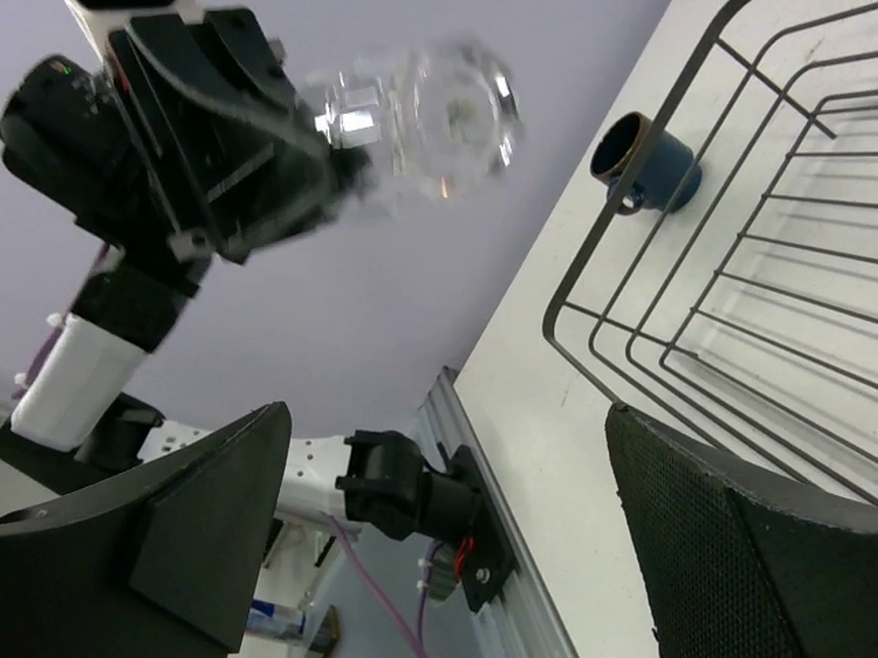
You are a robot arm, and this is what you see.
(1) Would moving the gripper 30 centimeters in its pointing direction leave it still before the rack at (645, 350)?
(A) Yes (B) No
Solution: B
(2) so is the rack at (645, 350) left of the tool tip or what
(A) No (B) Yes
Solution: A
